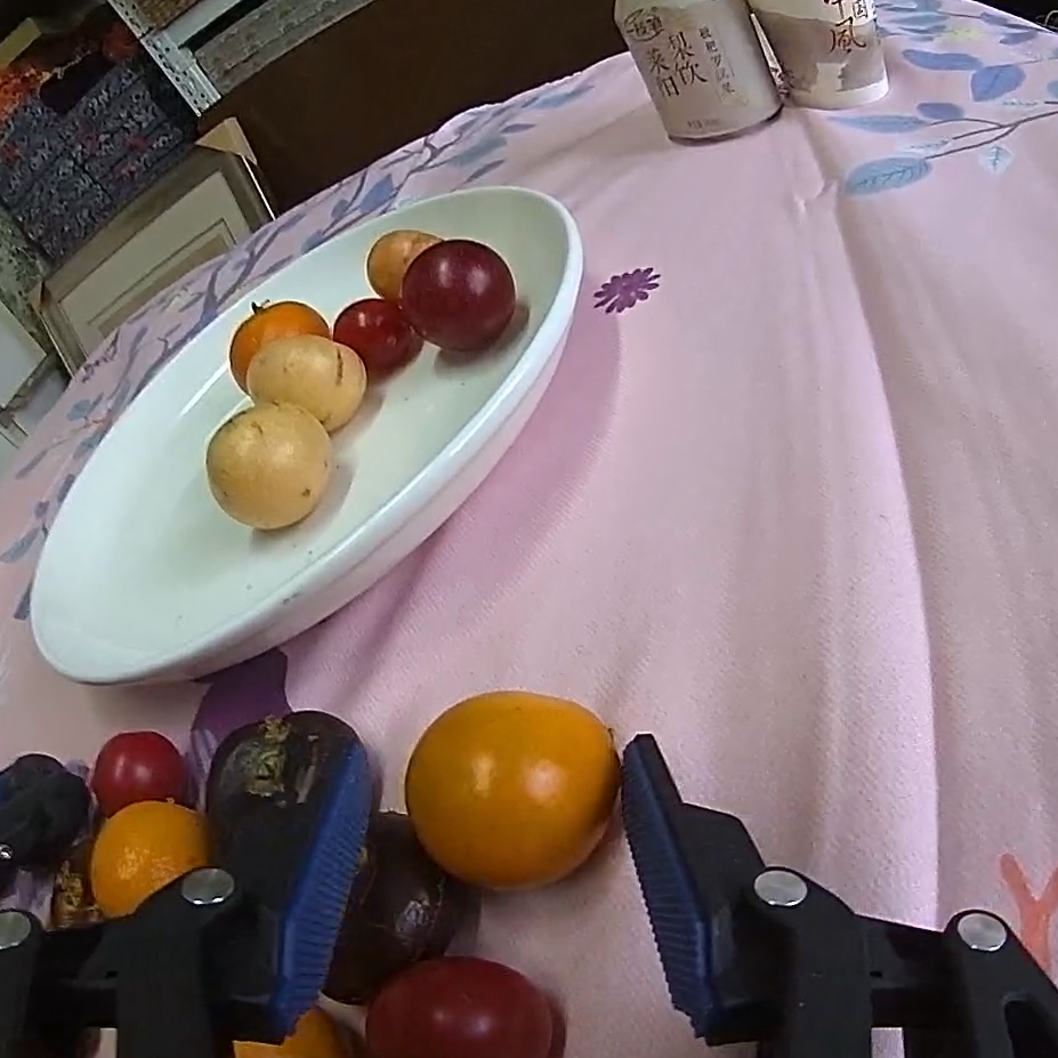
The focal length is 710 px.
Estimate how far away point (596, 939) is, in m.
0.116
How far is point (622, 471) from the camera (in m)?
0.183
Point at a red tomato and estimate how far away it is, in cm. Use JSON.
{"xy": [458, 1032], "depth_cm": 9.6}
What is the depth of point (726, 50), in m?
0.245
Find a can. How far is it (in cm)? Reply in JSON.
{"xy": [686, 26], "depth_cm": 23.8}
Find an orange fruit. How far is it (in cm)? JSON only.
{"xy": [508, 778], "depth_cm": 11.1}
